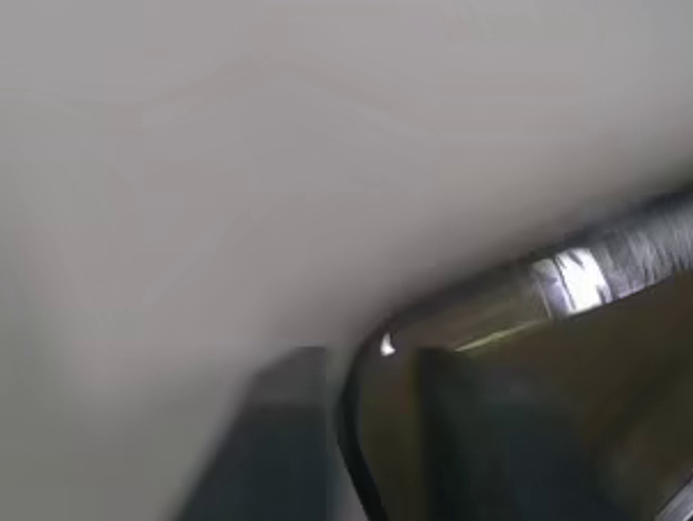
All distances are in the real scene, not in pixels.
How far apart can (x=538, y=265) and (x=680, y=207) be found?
0.065 feet

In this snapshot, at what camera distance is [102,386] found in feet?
0.363

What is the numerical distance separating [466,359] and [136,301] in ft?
0.139

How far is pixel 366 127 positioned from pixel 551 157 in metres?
0.025

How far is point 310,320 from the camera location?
0.114m

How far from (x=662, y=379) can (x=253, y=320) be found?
50 millimetres

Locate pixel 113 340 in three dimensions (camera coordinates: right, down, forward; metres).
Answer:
(-0.030, 0.010, 0.113)

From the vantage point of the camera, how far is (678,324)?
112 millimetres

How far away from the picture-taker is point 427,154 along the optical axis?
12.3cm

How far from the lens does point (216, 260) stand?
4.62 inches

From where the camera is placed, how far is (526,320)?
0.111 meters

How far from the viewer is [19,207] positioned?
0.395 ft

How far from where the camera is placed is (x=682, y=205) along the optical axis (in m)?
0.116

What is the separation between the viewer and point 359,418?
104 mm

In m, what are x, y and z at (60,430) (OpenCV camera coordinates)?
(-0.035, 0.021, 0.108)

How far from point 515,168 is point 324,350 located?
0.036m

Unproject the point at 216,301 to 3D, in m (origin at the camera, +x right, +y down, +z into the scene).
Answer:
(-0.017, 0.005, 0.115)
